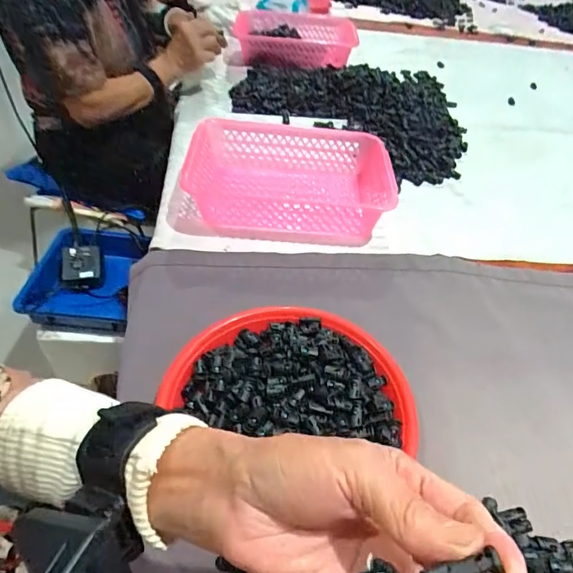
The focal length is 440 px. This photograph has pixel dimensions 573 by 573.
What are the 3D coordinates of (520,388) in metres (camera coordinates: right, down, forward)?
(0.291, 0.127, 0.524)

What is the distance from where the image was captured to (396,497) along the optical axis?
0.540 ft

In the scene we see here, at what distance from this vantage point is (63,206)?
1.044m

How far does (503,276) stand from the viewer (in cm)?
64.3

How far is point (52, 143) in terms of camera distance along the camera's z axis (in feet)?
3.240

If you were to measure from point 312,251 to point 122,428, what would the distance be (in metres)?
0.454

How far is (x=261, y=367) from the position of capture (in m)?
0.476

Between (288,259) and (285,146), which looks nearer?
(288,259)

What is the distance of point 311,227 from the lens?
26.04 inches

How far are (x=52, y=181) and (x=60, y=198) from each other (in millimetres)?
50

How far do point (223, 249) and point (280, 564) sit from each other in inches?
19.59

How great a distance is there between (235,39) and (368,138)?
672 millimetres

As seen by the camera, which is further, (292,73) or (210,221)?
(292,73)

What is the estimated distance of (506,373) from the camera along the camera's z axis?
1.763 ft

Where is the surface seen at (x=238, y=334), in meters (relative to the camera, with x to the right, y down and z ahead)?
(-0.055, 0.056, 0.516)

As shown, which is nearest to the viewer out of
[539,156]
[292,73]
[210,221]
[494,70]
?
[210,221]

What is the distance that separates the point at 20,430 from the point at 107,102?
2.548 ft

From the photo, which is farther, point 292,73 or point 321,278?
point 292,73

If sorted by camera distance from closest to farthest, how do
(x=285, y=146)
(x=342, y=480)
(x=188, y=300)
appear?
(x=342, y=480) < (x=188, y=300) < (x=285, y=146)

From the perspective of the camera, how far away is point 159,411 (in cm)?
24.6

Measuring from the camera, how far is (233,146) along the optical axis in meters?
0.764

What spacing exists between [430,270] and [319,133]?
1.015ft

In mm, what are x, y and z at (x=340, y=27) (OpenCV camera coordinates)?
(148, -695, 1187)
